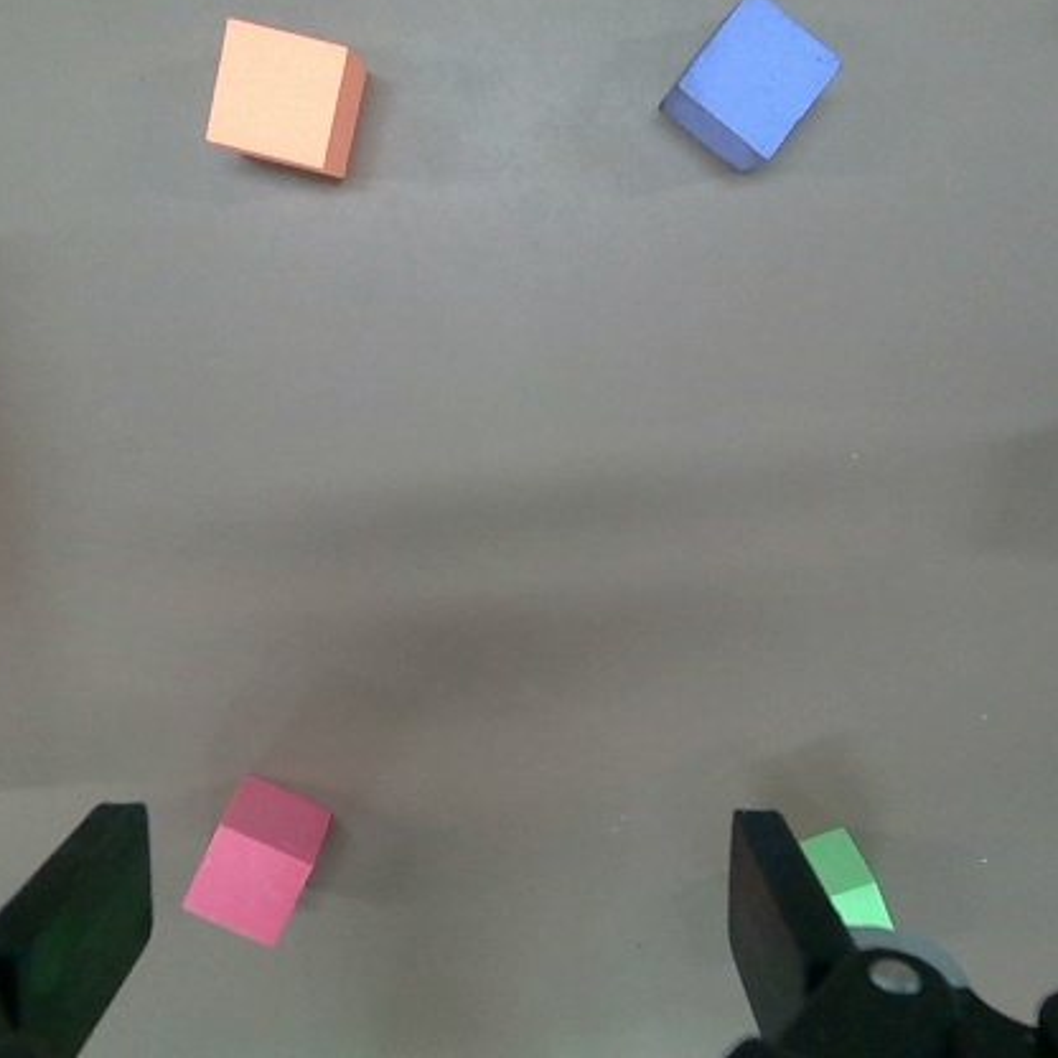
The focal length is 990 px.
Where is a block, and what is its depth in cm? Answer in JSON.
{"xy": [761, 72], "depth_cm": 47.3}
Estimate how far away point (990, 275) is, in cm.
55.3
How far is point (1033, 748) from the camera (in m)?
0.604
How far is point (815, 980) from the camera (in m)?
0.114
